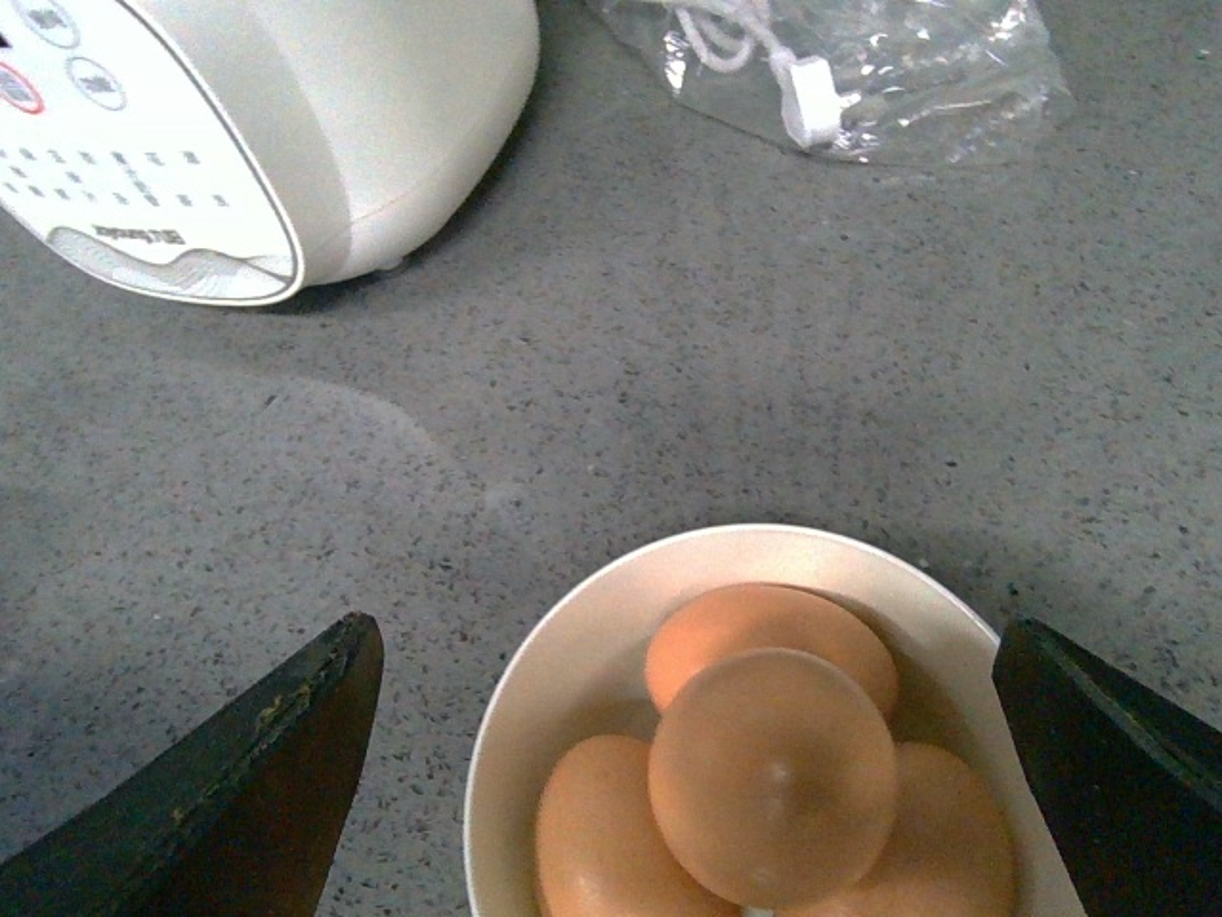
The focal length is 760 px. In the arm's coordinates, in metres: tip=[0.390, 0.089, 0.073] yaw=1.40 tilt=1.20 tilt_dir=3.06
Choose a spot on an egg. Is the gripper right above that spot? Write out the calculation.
Egg: at (774, 784)
Going straight down, the gripper lands at: (704, 726)
Error right in the image ≈ 0.011 m
Error up in the image ≈ -0.009 m
Image right, in the arm's axes = (cos(yaw), sin(yaw)) = (cos(1.40), sin(1.40)) = (0.170, 0.985)
Image up, in the arm's axes = (-sin(yaw), cos(yaw)) = (-0.985, 0.170)
Move = error right × image right + error up × image up = 0.011 × (0.170, 0.985) + (-0.009) × (-0.985, 0.170) = (0.011, 0.009) m
Target = tip + move = (0.390, 0.089) + (0.011, 0.009) = (0.401, 0.098) m
Length of the move = √(0.011² + 0.009²) = 0.014 m
Lined up (within 0.02 m)? 0.014 < 0.02, so yes
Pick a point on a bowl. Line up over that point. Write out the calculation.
Bowl: at (569, 686)
Going straight down, the gripper lands at: (704, 726)
Error right in the image ≈ -0.035 m
Error up in the image ≈ 0.026 m
Image right, in the arm's axes = (cos(yaw), sin(yaw)) = (cos(1.40), sin(1.40)) = (0.170, 0.985)
Image up, in the arm's axes = (-sin(yaw), cos(yaw)) = (-0.985, 0.170)
Move = error right × image right + error up × image up = -0.035 × (0.170, 0.985) + 0.026 × (-0.985, 0.170) = (-0.032, -0.030) m
Target = tip + move = (0.390, 0.089) + (-0.032, -0.030) = (0.358, 0.059) m
Length of the move = √((-0.032)² + (-0.030)²) = 0.044 m
Lined up before moving (within 0.02 m)? 0.044 ≥ 0.02, so no
